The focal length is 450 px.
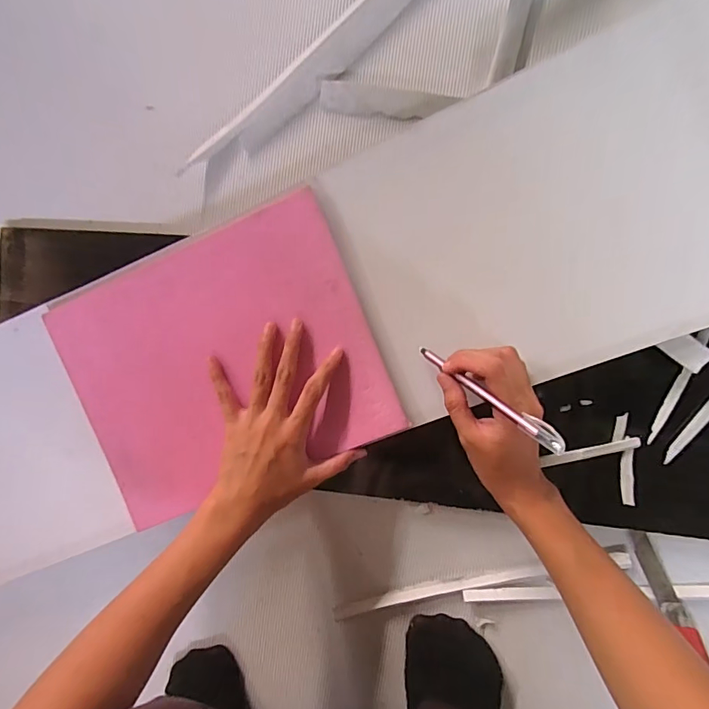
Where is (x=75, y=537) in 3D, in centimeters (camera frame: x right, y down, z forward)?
(-28.4, 18.6, 41.8)

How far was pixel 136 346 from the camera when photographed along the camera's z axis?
39.4 centimetres

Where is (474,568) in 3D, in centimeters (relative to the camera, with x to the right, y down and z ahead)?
(11.3, 20.4, 41.5)

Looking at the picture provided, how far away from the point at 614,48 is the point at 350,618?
0.513 m

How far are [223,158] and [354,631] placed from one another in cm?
47.1

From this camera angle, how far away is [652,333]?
37.3 centimetres

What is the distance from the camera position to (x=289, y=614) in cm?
42.7

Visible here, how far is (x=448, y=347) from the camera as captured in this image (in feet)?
1.268

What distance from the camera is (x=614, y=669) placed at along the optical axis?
29.2 cm

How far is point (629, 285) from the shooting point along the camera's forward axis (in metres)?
0.376

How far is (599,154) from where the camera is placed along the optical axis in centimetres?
36.7

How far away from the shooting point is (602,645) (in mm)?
299

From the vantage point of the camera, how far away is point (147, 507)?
39.2 centimetres

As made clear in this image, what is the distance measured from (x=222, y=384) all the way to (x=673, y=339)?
363 millimetres

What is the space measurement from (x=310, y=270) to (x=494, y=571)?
322 millimetres

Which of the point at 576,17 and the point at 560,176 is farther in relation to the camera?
the point at 576,17

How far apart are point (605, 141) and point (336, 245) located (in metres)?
0.210

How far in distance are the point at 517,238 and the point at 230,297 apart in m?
0.241

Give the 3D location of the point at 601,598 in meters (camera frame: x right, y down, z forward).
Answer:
(0.166, 0.166, 0.302)

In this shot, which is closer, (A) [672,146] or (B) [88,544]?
(A) [672,146]
